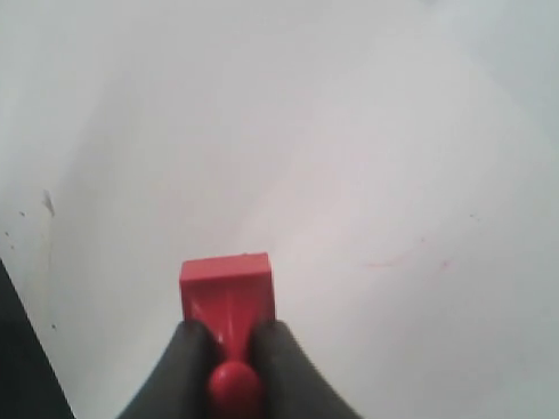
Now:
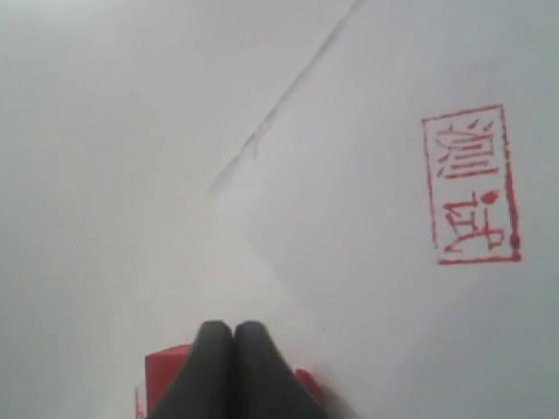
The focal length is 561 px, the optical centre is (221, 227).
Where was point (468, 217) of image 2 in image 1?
out of view
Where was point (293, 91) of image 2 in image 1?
out of view
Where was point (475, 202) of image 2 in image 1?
out of view
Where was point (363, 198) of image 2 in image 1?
out of view
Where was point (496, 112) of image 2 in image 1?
out of view
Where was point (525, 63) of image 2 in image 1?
out of view
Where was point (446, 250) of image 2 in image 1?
out of view
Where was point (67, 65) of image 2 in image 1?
out of view
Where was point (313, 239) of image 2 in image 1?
out of view
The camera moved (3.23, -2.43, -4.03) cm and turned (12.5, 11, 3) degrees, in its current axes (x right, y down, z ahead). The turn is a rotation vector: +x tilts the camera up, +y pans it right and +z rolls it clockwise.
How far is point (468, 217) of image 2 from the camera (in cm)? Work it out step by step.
In image 1: out of view, so can't triangulate
Depth ~ 15.1 cm
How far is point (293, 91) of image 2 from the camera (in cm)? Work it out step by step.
In image 1: out of view, so can't triangulate
Depth ~ 18.4 cm
